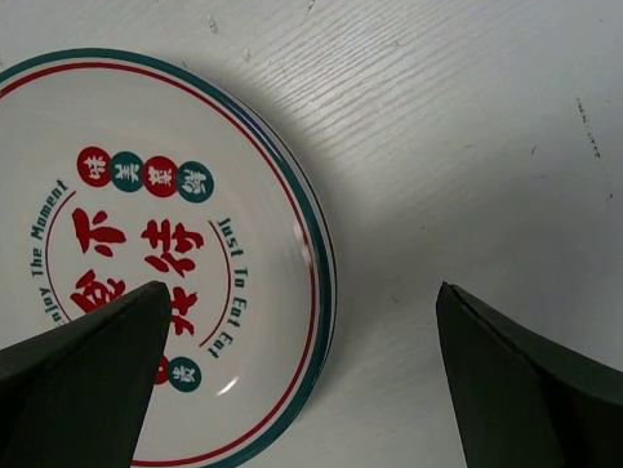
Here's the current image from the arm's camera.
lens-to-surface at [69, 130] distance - 22.7 cm
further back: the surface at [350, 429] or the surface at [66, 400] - the surface at [350, 429]
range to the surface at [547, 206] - 21.2 cm
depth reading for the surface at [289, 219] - 20.6 cm
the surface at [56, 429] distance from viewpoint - 8.8 cm
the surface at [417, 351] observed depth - 23.7 cm
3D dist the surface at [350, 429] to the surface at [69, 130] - 19.5 cm
